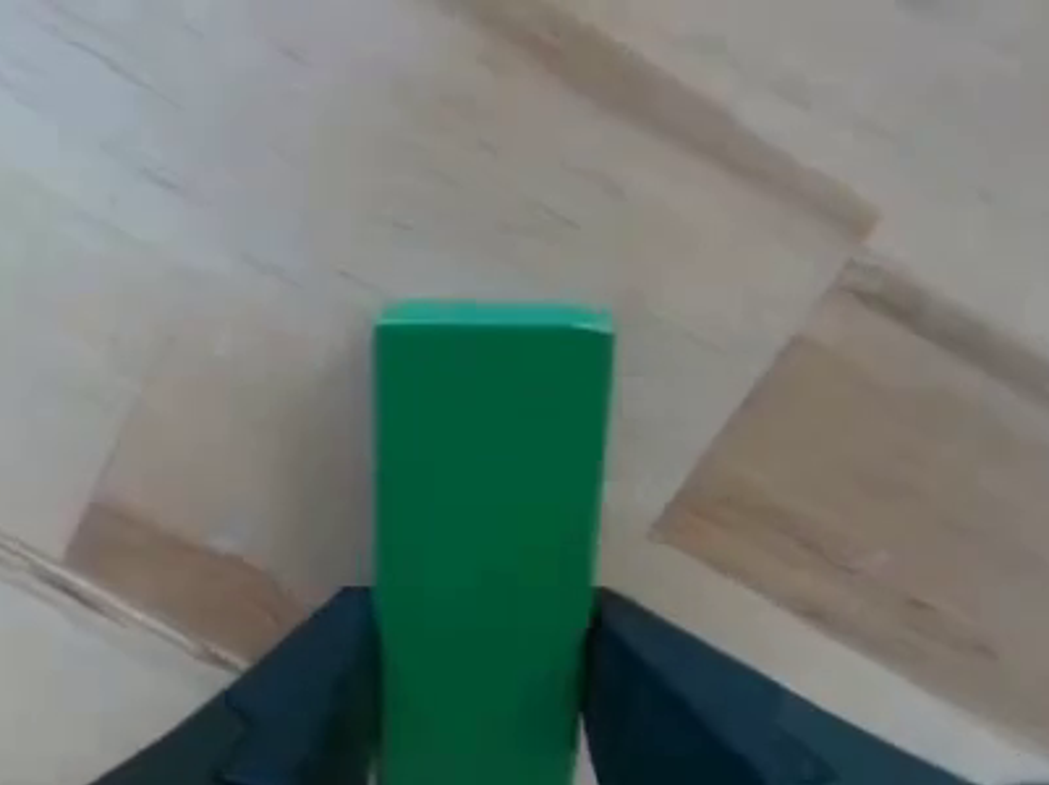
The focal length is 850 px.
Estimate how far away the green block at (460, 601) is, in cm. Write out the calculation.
Actual size ≈ 2.2 cm
Edge pixels: (375, 601), (589, 601)
Size in pixels = 589 - 375 = 214 px
Depth = focal length × actual size / size in pixels = 850 × 2.2 / 214 = 8.7 cm
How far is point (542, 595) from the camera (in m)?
0.087
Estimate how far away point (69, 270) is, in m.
0.090
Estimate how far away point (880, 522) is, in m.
0.095
